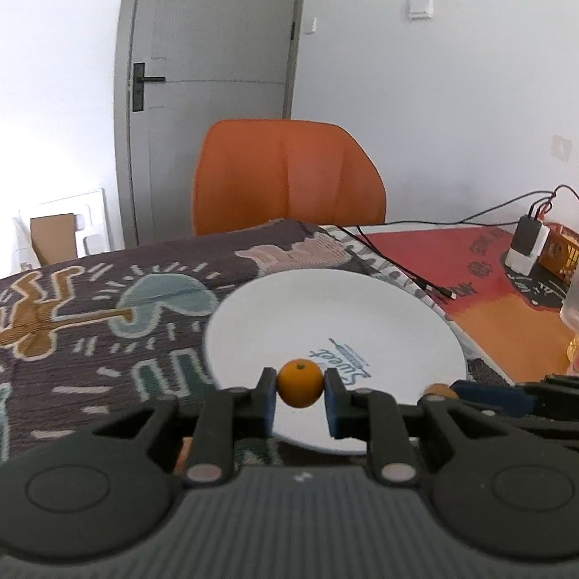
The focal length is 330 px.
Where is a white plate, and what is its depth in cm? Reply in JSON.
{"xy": [356, 324], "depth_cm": 31.4}
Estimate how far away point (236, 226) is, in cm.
67.9
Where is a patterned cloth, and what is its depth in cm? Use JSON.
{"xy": [52, 348], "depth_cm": 24.5}
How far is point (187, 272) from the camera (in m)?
0.367
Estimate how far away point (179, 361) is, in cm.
26.2
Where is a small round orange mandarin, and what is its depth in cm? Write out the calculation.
Position in the image: (299, 381)
Endpoints: (300, 359), (300, 408)
Size in pixels = 408 - 359 = 49 px
Actual size: about 2.0 cm
Distance = focal length * actual size / size in pixels = 330 * 2.0 / 49 = 13.5 cm
